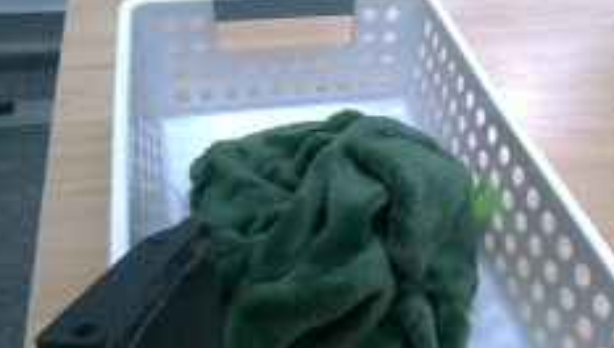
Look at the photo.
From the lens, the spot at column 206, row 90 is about 35.5 centimeters away.
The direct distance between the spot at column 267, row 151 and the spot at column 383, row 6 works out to 11.9 centimeters.
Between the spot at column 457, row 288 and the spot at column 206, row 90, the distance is 19.7 centimeters.
